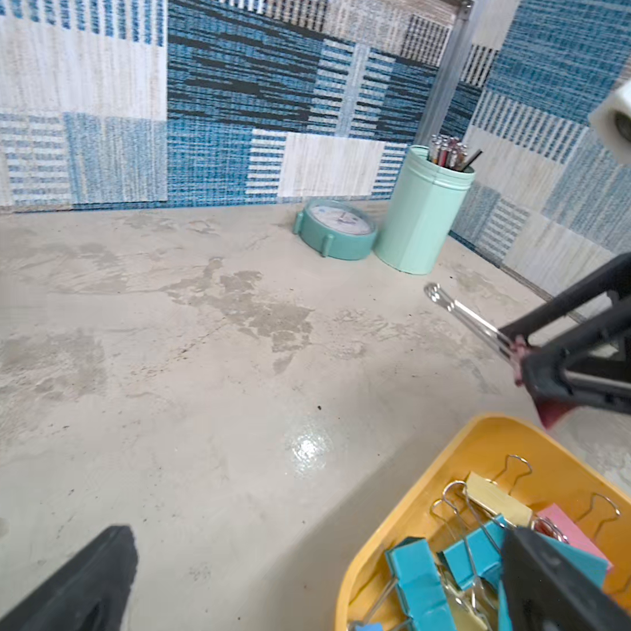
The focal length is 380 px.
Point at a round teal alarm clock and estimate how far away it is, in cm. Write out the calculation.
Location: (334, 226)
Opposite edges: (297, 215), (373, 245)
Apparent size = √((373 - 297)² + (245 - 215)²) = 82 px
Actual size ≈ 12.2 cm
Depth = focal length × actual size / apparent size = 380 × 12.2 / 82 = 56.5 cm
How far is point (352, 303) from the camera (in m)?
0.502
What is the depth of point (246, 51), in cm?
55.1
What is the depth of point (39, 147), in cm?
46.7
